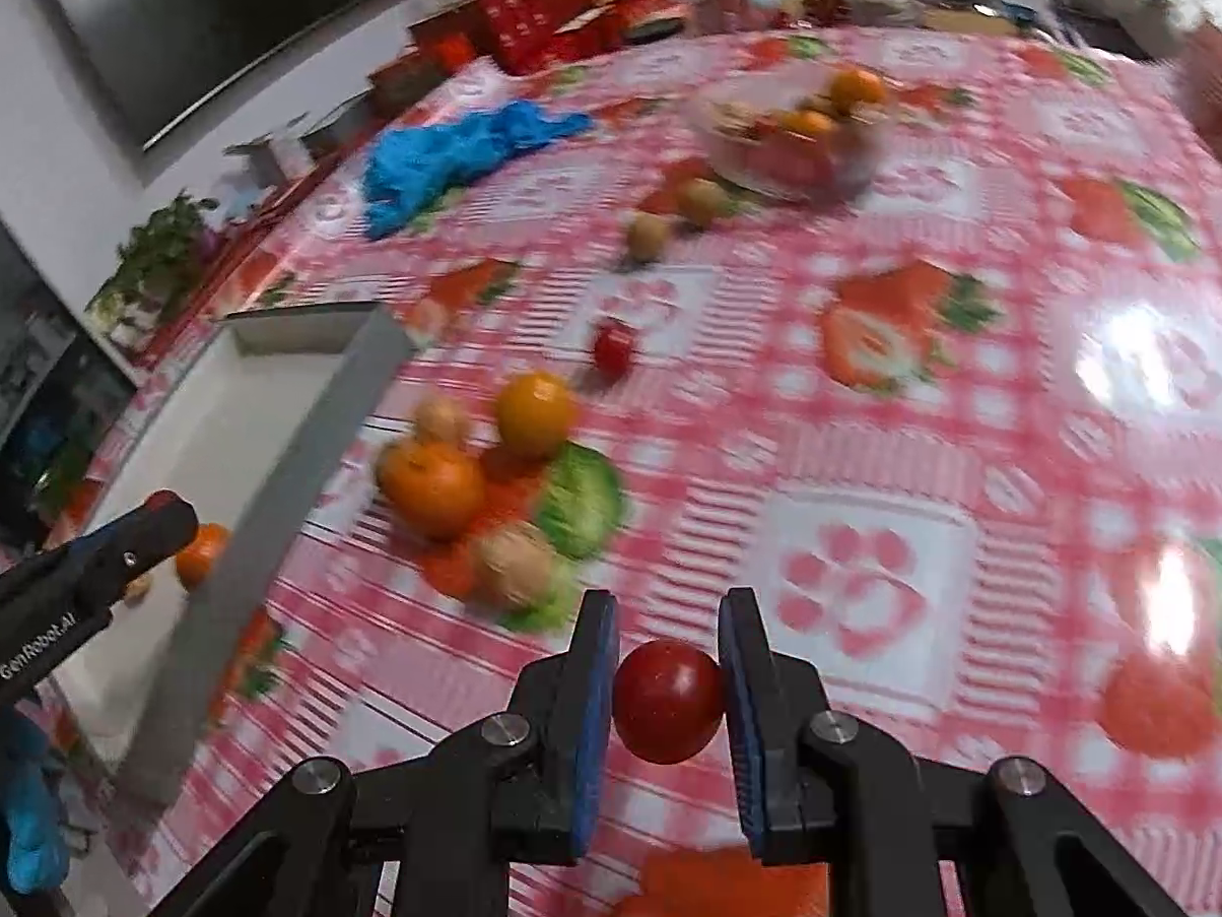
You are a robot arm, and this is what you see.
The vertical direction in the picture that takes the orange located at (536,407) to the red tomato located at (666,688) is down.
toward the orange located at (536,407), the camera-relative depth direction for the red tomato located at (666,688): farther
